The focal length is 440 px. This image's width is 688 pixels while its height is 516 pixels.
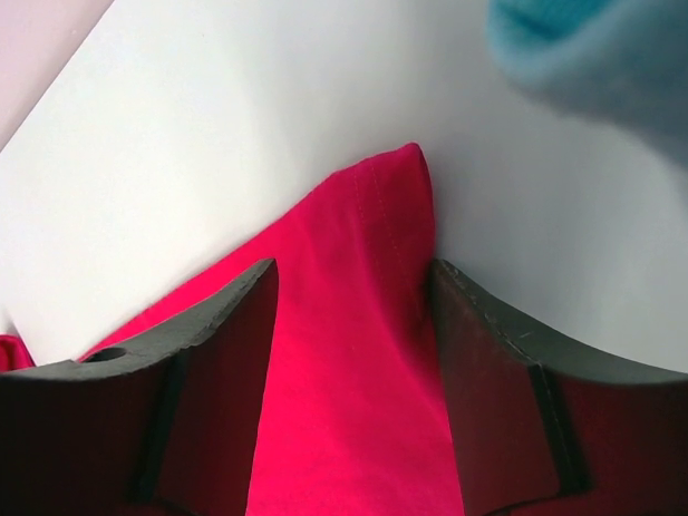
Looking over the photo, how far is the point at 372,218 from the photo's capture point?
0.141 m

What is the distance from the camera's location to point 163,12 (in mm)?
185

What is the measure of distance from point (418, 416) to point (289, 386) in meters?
0.061

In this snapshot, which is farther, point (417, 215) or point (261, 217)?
point (261, 217)

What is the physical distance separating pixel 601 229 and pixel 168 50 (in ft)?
0.634

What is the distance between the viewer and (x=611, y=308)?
0.124 m

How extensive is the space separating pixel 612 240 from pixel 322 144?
0.105 metres

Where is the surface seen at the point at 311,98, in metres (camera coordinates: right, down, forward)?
(-0.012, -0.063, 0.160)

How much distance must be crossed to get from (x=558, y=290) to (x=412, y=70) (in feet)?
0.287

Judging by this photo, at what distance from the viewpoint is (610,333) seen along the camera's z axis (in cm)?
12.6

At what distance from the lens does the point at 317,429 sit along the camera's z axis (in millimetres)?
188

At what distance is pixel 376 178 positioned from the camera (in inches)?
5.54

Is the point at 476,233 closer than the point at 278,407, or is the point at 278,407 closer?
the point at 476,233

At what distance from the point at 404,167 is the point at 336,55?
52mm

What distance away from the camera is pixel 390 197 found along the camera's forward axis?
5.51 inches

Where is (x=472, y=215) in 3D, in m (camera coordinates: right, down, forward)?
(0.043, -0.015, 0.139)

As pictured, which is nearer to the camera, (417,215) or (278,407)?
(417,215)

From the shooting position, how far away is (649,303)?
0.119 m

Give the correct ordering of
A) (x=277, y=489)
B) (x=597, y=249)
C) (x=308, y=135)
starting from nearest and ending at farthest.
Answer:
1. (x=597, y=249)
2. (x=308, y=135)
3. (x=277, y=489)

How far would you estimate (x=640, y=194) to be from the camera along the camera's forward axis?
11.4cm

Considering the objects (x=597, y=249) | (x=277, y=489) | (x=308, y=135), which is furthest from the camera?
(x=277, y=489)

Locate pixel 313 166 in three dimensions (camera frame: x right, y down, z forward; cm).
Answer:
(-1.2, -3.8, 16.5)
